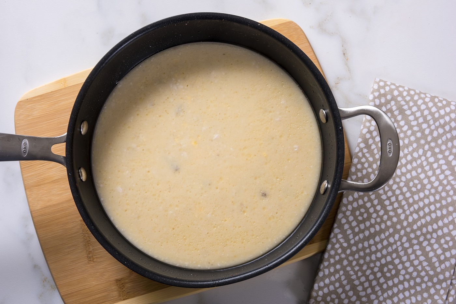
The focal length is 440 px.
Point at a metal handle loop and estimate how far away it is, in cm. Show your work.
Pixel: (385, 149)
Edge pixels: (376, 108), (376, 190)
Span in pixels = 190 − 108 = 82 px
Physical span ≈ 9.1 cm
Distance = focal length × physical span / span in pixels = 440 × 9.1 / 82 = 48.8 cm
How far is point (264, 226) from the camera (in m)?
0.518
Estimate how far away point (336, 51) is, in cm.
60.9
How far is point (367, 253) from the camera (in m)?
0.564
